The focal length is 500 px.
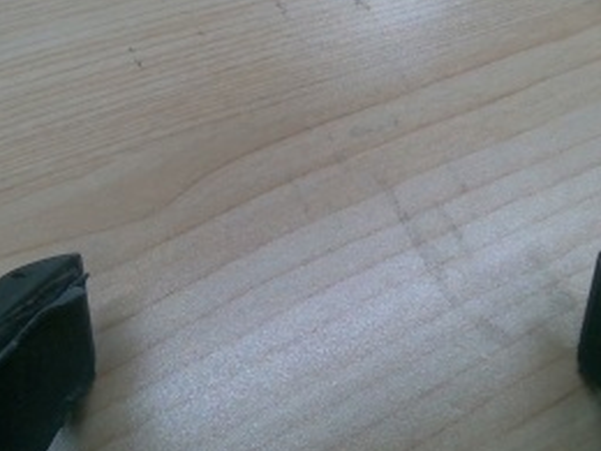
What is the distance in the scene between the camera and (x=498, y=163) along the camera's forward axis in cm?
12.0

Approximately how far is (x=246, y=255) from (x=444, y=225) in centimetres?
4.4

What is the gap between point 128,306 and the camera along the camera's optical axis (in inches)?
4.01

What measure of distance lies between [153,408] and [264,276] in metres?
0.034

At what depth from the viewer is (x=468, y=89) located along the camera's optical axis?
0.429 feet

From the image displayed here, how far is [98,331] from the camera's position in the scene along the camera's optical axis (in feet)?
0.326

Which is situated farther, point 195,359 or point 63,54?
point 63,54

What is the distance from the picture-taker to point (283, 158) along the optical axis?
0.120m

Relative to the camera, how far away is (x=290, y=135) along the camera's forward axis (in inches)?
4.83

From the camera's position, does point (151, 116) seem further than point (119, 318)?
Yes

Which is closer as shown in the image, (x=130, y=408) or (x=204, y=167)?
(x=130, y=408)

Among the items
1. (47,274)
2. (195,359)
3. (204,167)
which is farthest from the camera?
(204,167)

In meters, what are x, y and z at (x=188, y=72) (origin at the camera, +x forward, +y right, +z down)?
(0.132, -0.029, -0.040)

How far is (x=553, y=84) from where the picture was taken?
132 mm

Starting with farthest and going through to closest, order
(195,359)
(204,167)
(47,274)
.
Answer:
(204,167) > (195,359) > (47,274)

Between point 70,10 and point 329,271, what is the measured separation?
0.107 metres

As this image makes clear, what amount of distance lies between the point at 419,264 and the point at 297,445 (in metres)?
0.044

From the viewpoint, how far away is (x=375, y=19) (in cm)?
14.2

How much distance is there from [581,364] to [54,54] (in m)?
0.146

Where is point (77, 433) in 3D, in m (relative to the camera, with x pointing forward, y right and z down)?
(0.090, -0.042, 0.039)

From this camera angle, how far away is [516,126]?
12.5 cm

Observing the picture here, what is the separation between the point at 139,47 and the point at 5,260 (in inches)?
2.60

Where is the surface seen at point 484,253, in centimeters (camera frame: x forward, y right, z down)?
(10.9, 3.9, 0.6)
